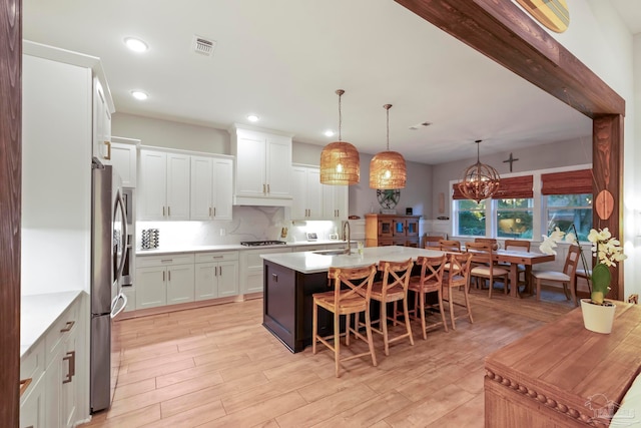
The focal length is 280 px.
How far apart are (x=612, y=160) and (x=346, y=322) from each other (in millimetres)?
2949

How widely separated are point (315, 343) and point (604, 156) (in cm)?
325

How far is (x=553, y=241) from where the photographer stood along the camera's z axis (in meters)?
1.59

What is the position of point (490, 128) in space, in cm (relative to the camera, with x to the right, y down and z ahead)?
(281, -141, 466)

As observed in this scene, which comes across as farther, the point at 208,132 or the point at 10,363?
the point at 208,132

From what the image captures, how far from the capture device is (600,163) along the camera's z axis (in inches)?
104

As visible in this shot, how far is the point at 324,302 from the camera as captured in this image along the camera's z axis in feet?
8.59

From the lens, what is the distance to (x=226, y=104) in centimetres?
377

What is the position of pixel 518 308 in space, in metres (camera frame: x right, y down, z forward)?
(2.97, 1.41, 4.22)

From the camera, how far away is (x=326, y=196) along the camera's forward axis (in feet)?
18.6

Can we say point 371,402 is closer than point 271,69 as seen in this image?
Yes

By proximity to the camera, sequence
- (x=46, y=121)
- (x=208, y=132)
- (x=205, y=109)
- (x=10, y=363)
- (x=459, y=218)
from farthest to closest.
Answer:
(x=459, y=218) > (x=208, y=132) > (x=205, y=109) > (x=46, y=121) > (x=10, y=363)

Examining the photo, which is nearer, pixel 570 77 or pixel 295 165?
pixel 570 77

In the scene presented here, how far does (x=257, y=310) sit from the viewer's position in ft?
13.5

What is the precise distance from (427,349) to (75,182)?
3.34m

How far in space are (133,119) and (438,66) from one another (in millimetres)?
4153

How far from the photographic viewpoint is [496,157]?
20.8 ft

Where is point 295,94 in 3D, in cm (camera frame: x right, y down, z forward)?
(-30, -146, 345)

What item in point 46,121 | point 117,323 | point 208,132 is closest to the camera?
point 46,121

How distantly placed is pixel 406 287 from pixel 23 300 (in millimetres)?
2946

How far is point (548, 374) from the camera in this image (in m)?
1.10

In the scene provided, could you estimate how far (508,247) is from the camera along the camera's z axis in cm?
574

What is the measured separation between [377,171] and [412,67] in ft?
3.83
